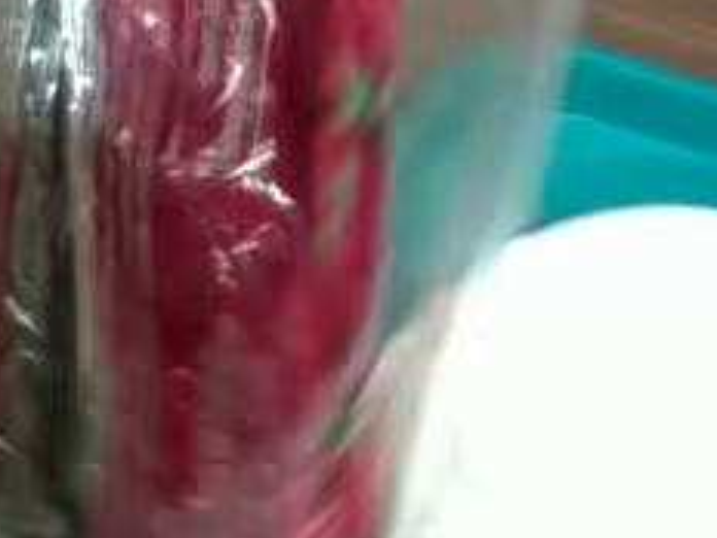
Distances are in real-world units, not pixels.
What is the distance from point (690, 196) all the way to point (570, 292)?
0.052 metres

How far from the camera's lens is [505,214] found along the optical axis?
0.268 meters

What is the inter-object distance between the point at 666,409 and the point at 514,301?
0.053m

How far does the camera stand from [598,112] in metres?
0.285

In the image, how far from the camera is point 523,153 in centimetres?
27.7

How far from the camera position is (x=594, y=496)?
0.273 meters

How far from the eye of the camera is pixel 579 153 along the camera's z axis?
0.934 ft

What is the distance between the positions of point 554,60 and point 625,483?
0.114m

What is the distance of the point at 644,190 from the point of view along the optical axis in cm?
28.8

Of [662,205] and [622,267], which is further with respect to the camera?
[662,205]

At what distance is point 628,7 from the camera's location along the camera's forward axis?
11.67 inches

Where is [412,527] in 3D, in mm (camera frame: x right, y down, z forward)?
(12, 65, 260)

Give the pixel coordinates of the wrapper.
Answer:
[214,137]

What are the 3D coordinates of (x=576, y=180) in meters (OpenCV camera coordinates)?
(0.057, -0.024, 0.284)

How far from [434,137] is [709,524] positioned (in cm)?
12.3

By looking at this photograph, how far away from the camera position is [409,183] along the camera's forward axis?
0.265m
